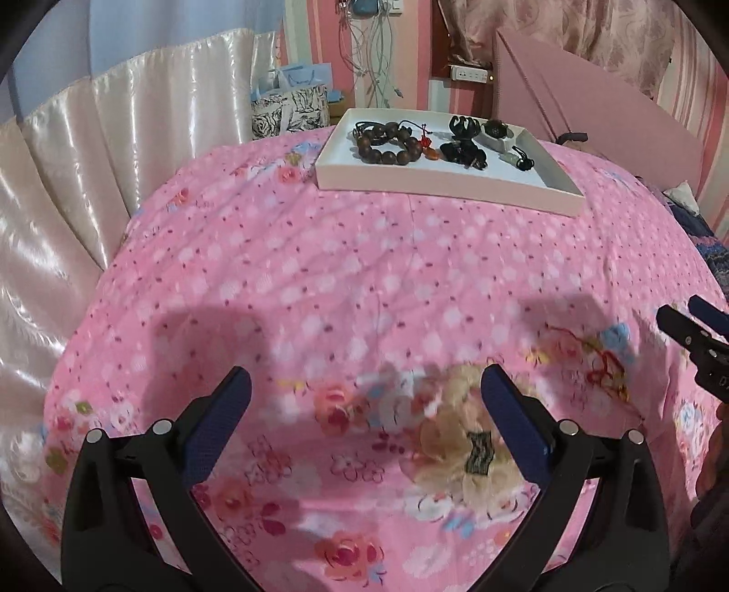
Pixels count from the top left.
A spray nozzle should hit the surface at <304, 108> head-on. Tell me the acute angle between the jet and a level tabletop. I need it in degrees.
approx. 18°

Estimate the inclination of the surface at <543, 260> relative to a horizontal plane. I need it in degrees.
approx. 0°

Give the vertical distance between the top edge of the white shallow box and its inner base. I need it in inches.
approx. 1.3 in

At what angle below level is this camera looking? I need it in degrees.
approx. 53°

